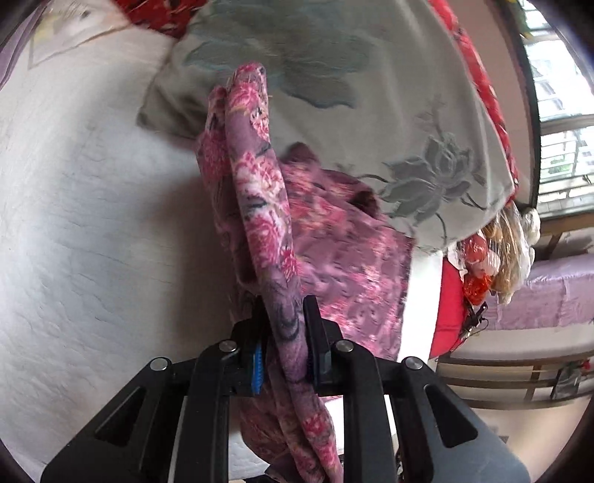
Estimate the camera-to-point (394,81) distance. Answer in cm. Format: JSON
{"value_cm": 17.7}
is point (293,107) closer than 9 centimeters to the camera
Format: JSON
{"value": false}
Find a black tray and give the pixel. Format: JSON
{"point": null}
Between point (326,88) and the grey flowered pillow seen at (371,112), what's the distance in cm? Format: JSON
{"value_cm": 5.9}
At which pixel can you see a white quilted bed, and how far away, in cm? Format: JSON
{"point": [92, 230], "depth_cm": 11.4}
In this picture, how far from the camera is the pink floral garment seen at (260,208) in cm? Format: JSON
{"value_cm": 8.1}
